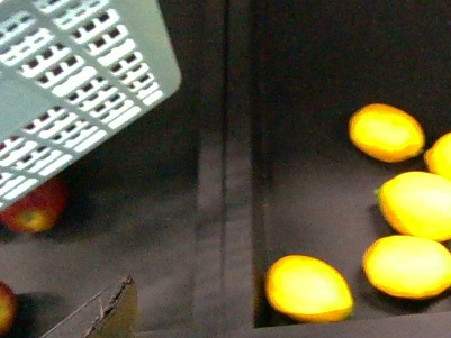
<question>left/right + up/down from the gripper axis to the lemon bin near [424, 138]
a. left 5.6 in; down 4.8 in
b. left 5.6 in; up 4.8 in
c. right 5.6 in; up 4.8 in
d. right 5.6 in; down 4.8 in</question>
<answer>d</answer>
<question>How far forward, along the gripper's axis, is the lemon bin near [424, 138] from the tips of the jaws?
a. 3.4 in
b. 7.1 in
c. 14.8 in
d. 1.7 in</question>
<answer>c</answer>
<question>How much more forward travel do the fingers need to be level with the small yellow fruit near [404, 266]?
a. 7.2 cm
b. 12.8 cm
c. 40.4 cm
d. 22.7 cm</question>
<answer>d</answer>
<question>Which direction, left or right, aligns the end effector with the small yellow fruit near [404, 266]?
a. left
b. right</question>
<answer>b</answer>
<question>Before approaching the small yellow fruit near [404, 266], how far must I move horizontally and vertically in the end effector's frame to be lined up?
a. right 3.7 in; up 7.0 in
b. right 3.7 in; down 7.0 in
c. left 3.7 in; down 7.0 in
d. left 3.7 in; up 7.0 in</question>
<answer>b</answer>
